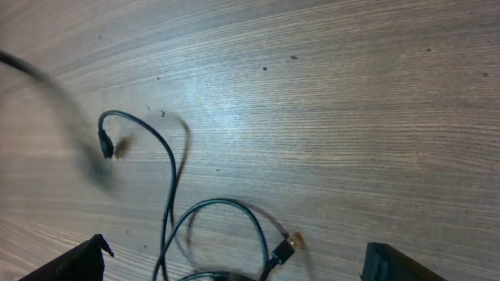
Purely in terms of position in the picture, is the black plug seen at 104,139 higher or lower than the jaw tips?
In the picture, the black plug seen at 104,139 appears higher than the jaw tips.

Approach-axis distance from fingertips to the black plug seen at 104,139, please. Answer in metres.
Roughly 0.35 m.

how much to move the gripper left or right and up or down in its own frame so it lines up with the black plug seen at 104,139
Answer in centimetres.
Move the gripper 20 cm to the left and 12 cm down.

